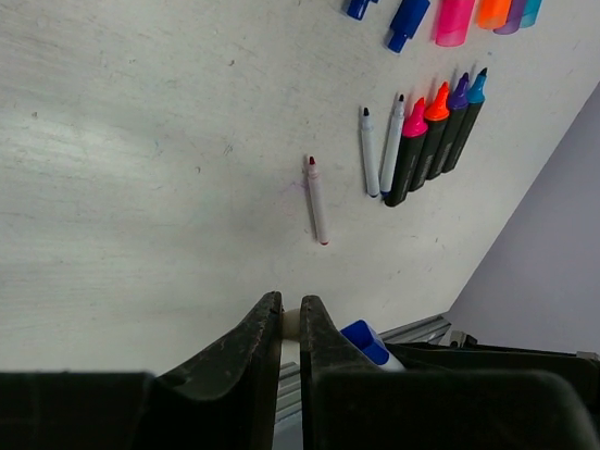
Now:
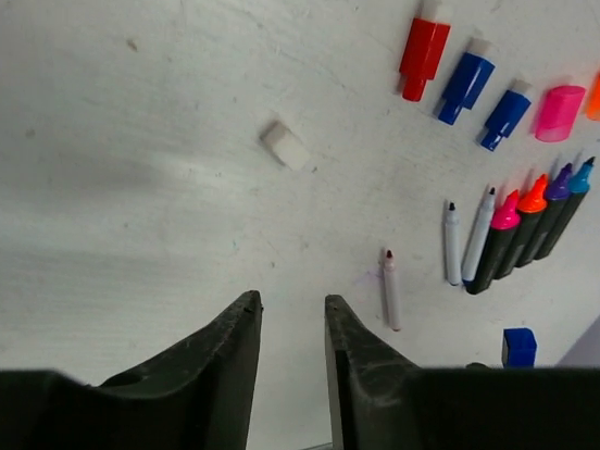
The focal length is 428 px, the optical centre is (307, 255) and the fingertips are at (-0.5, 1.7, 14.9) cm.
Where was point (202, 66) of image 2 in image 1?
out of view
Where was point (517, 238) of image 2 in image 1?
[426, 148]
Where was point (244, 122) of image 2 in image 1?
out of view
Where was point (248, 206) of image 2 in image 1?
[167, 100]
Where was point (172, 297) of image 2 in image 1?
[96, 205]
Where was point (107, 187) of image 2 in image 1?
[7, 66]
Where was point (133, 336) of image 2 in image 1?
[57, 250]
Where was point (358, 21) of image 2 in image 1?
out of view
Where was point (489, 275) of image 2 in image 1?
[404, 186]
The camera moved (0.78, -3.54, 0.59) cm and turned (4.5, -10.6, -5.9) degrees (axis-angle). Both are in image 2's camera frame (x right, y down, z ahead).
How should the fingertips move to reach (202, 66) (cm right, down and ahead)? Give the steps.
In image 1: out of view, so can't triangulate
Estimated depth ≈ 15.1 cm
Right of the camera = (x − centre x) × depth / focal length = (202 − 307) × 15.1 / 428 = -3.7 cm
Down from the camera = (y − centre y) × depth / focal length = (66 − 255) × 15.1 / 428 = -6.7 cm
Offset = (right, down, depth) − fingertips = (-3.7, -6.7, 15.1) − (-0.5, 1.7, 14.9) = (-3.2, -8.4, 0.2) cm
Would closing now pinch that exact spot? no
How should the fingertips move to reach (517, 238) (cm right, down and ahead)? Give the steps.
In image 1: (426, 148)
Lens distortion: small
Without the rotation = (426, 148) rotated by (-4.5, 10.6, 5.9) degrees = (524, 194)
Shift in y = 194 − 238 = -44 px
Pixels from centre = 194 − 255 = -61 px
Depth = (focal length × move down − pixels from centre × move ahead) / shift = (428 × (-3.54) − (-61) × 0.59) / (-44) = (-1515.12 − (-35.99)) / (-44) = -1479.13 / (-44) = 33.6 cm
Right of the camera ≈ 16.7 cm
Down from the camera ≈ -1.3 cm
Offset = (right, down, depth) − fingertips = (16.7, -1.3, 33.6) − (-0.5, 1.7, 14.9) = (17.2, -3.0, 18.7) cm
Would closing now pinch that exact spot? no
